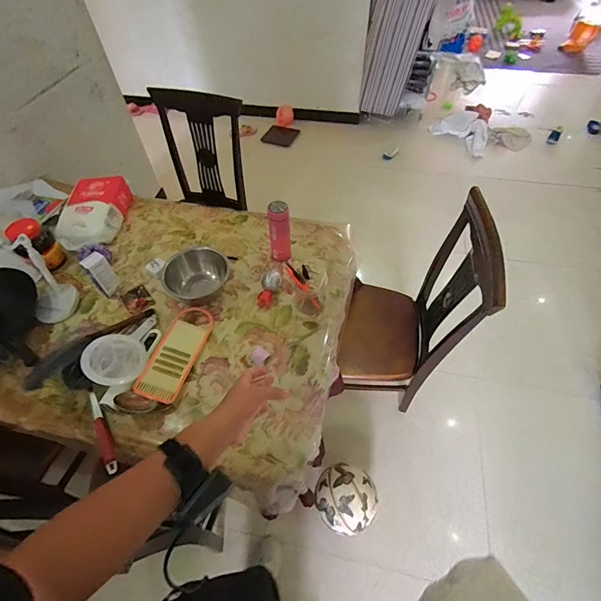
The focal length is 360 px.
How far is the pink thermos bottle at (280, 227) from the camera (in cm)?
104.9
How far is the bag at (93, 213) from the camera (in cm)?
120.6
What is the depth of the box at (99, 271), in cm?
101.6
